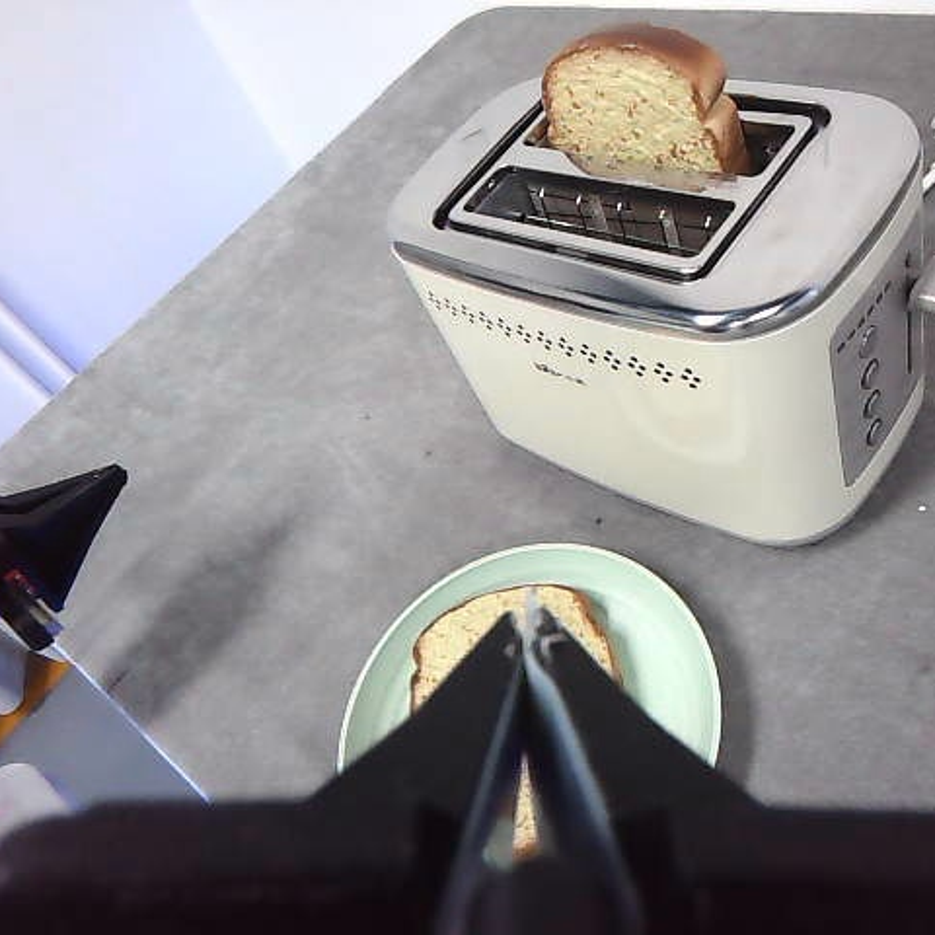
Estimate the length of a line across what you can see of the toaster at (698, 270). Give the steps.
Real span ≈ 28.3 cm
Opposite edges: (444, 144), (922, 382)
Span in the image = √((922 - 444)² + (382 - 144)²) = 534 px
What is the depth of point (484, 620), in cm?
48.5
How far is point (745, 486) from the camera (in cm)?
42.4
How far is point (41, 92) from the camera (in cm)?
128.9
